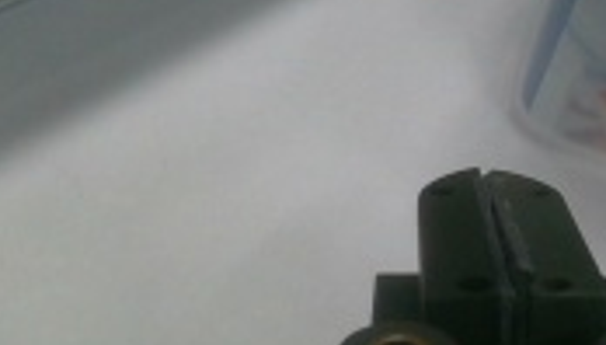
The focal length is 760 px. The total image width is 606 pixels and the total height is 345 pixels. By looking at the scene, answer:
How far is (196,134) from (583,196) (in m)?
0.096

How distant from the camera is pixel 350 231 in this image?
17.3cm

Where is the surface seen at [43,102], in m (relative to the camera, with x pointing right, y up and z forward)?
(-0.060, 0.016, 0.194)

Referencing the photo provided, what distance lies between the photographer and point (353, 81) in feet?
0.668

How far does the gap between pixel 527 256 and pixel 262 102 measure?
0.115 m

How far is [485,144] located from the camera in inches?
7.54

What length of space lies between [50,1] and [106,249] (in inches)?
3.15

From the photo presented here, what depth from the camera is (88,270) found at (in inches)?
6.50

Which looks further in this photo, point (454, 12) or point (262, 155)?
point (454, 12)

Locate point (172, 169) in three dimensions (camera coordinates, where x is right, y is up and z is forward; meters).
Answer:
(-0.029, 0.000, 0.183)

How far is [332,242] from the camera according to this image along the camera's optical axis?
0.171 m

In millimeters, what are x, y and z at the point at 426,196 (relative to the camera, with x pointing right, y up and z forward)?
(20, -4, 119)

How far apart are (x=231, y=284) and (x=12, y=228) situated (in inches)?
1.88

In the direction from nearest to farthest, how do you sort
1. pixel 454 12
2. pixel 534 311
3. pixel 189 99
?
pixel 534 311 < pixel 189 99 < pixel 454 12

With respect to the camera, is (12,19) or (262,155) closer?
(262,155)

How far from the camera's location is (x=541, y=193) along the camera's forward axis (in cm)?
11.8

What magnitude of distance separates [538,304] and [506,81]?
134mm

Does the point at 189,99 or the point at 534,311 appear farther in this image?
the point at 189,99

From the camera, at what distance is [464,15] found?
0.732 ft

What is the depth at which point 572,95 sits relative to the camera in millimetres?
179

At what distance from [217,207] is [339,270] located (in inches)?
1.25

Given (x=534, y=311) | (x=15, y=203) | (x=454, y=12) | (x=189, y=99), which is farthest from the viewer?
(x=454, y=12)

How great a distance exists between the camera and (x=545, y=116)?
187 millimetres
